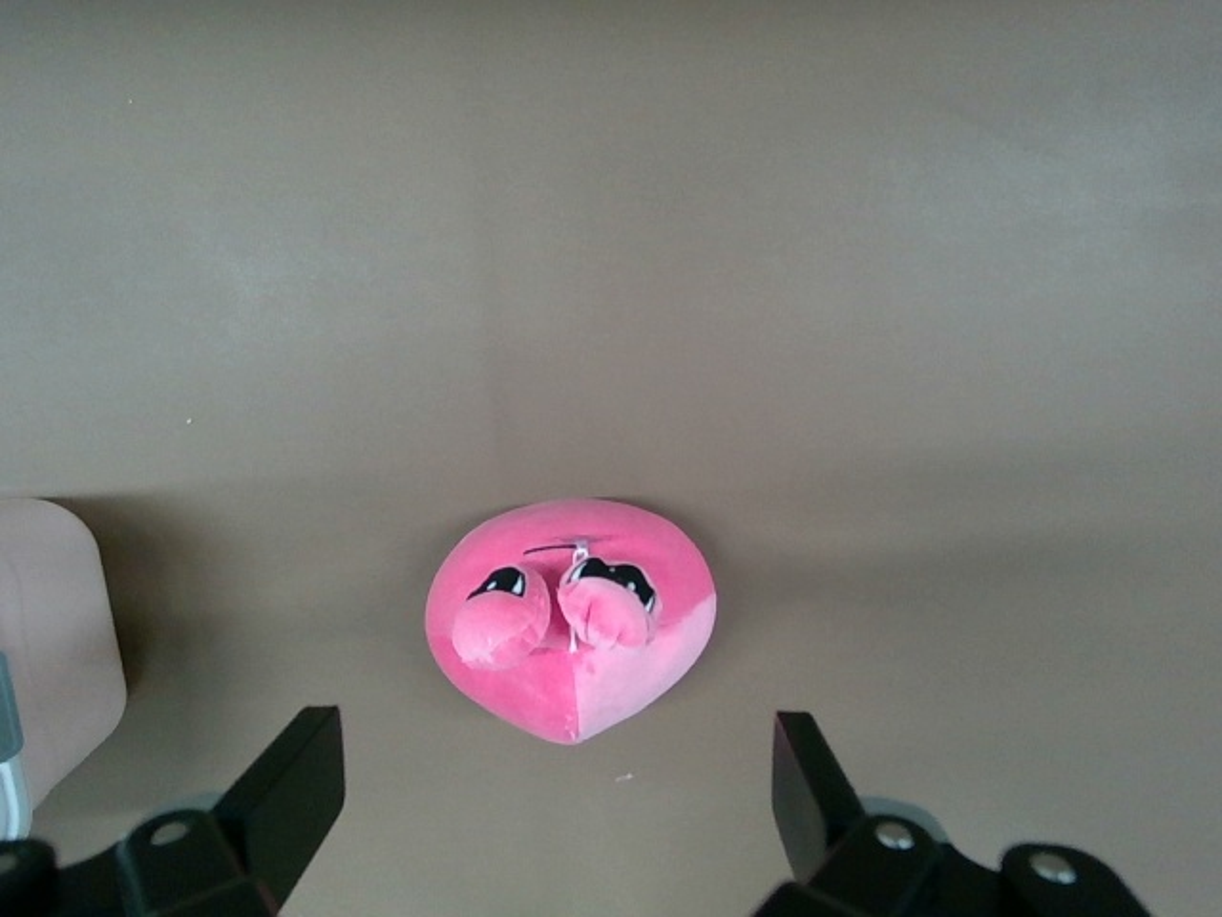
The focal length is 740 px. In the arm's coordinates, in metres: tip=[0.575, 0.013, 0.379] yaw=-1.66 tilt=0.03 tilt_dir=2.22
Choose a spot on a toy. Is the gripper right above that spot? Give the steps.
Toy: pixel (569, 610)
Going straight down, the gripper lands at: (606, 473)
Gap right in the picture ≈ -0.016 m
Gap up in the picture ≈ -0.047 m
Picture right, in the arm's axes = (cos(yaw), sin(yaw)) = (cos(-1.66), sin(-1.66)) = (-0.089, -0.996)
Picture up, in the arm's axes = (-sin(yaw), cos(yaw)) = (0.996, -0.089)
Move = gap right · picture right + gap up · picture up = -0.016 · (-0.089, -0.996) + (-0.047) · (0.996, -0.089) = (-0.045, 0.020) m
Goal = tip + move = (0.575, 0.013) + (-0.045, 0.020) = (0.530, 0.033) m
Distance to move = √((-0.045)² + 0.020²) = 0.049 m
Lined up (within 0.02 m)? 0.049 ≥ 0.02, so no
